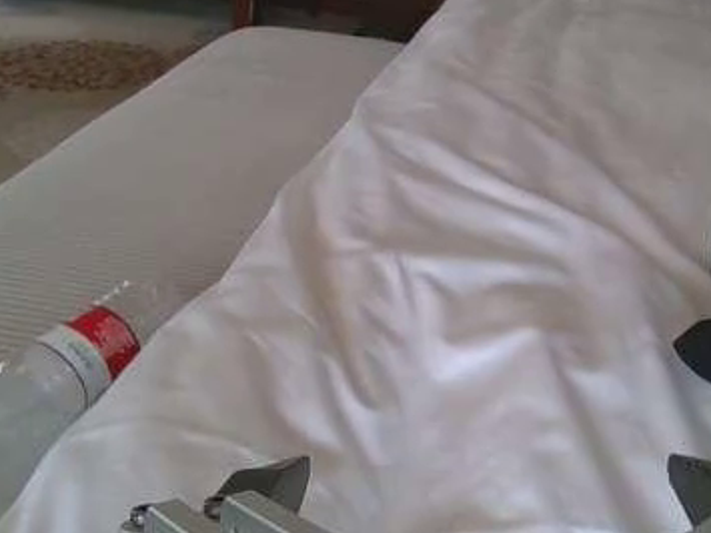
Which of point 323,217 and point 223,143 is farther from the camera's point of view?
point 223,143

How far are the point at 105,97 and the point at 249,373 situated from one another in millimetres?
2323

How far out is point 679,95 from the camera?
0.86m

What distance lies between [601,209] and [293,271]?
10.03 inches

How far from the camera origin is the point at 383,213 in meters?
0.58

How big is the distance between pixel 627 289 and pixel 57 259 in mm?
603

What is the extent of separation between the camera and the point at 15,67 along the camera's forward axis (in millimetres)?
2730

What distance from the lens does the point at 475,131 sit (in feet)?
2.38

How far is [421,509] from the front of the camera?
372 mm

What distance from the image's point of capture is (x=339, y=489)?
362 mm

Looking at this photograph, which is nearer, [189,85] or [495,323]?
[495,323]

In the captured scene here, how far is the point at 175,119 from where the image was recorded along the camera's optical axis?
3.970 feet

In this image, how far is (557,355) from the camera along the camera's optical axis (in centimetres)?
42.8

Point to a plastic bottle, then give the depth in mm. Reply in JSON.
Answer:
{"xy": [1, 415], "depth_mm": 569}

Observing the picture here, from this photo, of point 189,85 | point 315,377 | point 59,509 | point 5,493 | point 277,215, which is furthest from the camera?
point 189,85

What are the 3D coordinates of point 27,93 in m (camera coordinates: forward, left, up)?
(2.524, 0.984, 0.521)

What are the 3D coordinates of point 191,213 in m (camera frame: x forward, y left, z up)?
(0.956, 0.189, 0.061)

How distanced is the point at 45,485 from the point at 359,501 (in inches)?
5.26
